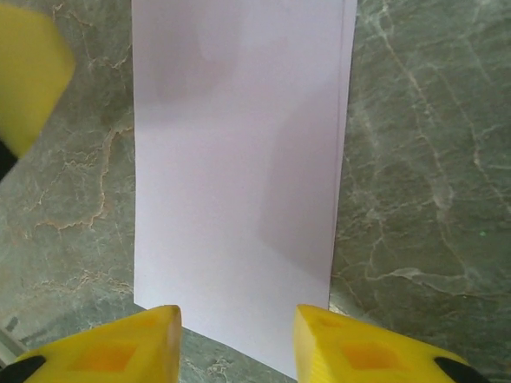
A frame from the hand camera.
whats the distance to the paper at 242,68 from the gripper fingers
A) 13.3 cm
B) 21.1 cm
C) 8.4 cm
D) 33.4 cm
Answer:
C
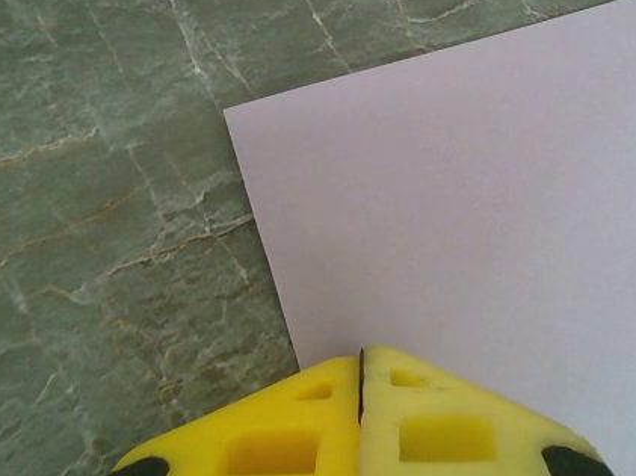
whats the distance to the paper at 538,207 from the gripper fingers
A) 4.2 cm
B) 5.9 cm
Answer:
A
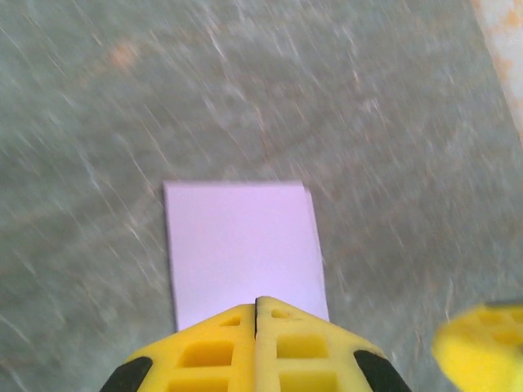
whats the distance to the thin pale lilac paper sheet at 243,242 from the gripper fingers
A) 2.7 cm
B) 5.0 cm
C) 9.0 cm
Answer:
C
